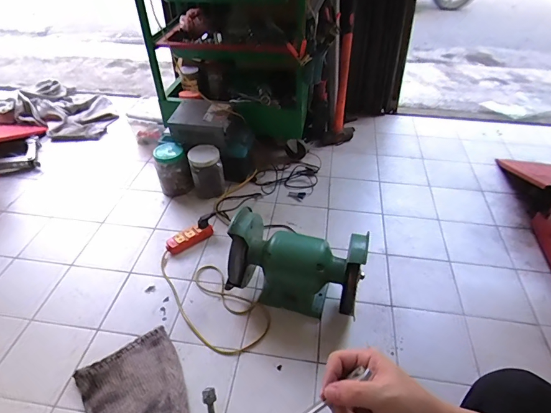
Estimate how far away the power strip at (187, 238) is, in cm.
123.9
